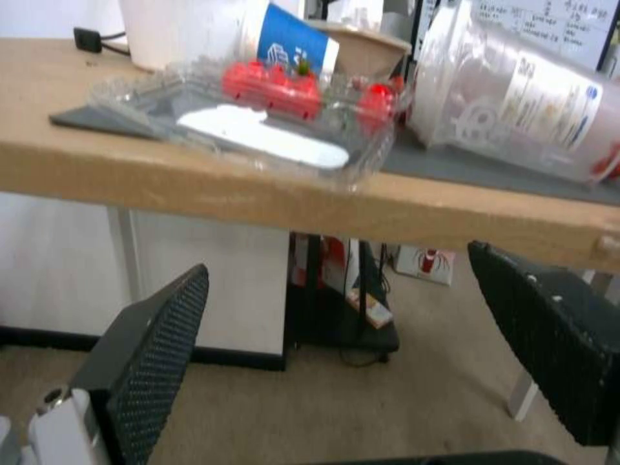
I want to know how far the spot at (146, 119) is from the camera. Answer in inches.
7.5 in

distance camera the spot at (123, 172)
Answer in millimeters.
166 mm

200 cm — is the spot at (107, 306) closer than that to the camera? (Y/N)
Y

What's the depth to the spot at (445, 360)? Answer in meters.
1.207 m

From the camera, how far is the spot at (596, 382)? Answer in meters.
0.067 m

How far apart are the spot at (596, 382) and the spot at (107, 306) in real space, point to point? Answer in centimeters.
115.8 cm

